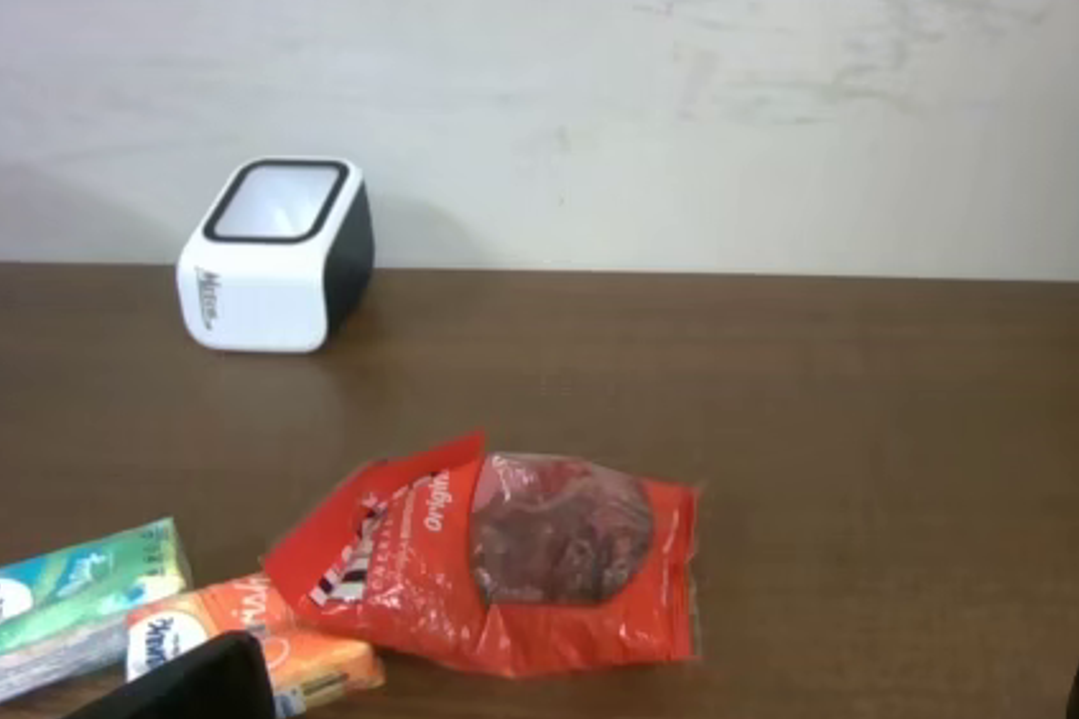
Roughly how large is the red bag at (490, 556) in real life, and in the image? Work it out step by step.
Physical span ≈ 14.1 cm
Opposite edges: (312, 512), (691, 607)
Span in the image = √((691 - 312)² + (607 - 512)²) = 391 px
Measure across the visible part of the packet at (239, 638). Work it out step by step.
Physical span ≈ 8.9 cm
Opposite edges: (136, 611), (384, 678)
Span in the image = √((384 - 136)² + (678 - 611)²) = 257 px
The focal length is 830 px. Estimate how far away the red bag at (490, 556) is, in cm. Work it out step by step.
Distance = focal length × physical span / span in the image = 830 × 14.1 / 391 = 29.9 cm
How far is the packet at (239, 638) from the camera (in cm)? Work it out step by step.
Distance = focal length × physical span / span in the image = 830 × 8.9 / 257 = 28.7 cm
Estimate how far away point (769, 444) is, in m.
0.434
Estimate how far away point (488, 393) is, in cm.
47.5
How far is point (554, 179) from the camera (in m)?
0.601
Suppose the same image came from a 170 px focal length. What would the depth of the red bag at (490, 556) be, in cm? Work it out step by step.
Distance = focal length × physical span / span in the image = 170 × 14.1 / 391 = 6.1 cm
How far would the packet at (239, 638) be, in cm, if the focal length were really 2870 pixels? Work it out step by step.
Distance = focal length × physical span / span in the image = 2870 × 8.9 / 257 = 99.4 cm
